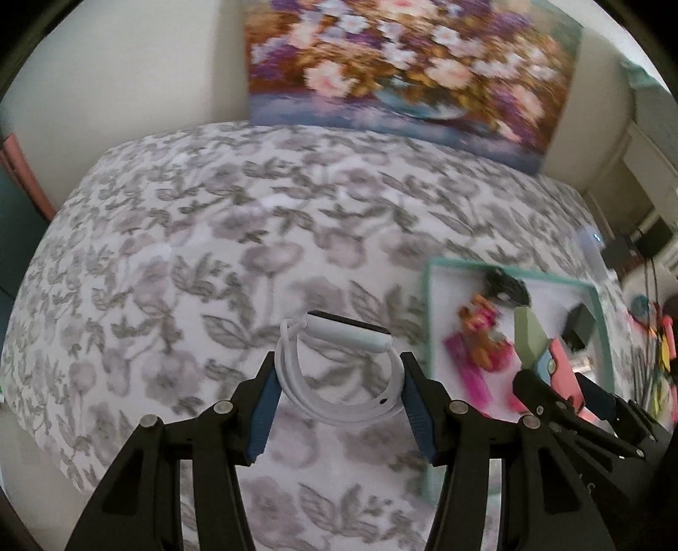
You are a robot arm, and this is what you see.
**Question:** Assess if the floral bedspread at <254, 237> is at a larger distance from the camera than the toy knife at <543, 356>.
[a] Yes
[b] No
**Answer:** [a] Yes

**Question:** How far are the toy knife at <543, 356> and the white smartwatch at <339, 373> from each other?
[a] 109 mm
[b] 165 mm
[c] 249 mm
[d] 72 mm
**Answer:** [b] 165 mm

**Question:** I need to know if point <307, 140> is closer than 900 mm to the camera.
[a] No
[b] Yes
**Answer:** [b] Yes

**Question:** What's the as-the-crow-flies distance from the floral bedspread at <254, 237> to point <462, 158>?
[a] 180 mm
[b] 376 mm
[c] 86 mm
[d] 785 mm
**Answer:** [b] 376 mm

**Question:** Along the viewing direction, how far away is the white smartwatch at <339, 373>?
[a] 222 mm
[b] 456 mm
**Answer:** [a] 222 mm

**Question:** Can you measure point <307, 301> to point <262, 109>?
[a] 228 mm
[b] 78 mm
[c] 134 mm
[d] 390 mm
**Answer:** [d] 390 mm

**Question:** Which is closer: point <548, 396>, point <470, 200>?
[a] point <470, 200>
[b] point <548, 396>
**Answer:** [b] point <548, 396>

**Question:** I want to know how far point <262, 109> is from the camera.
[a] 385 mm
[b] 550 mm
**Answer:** [a] 385 mm

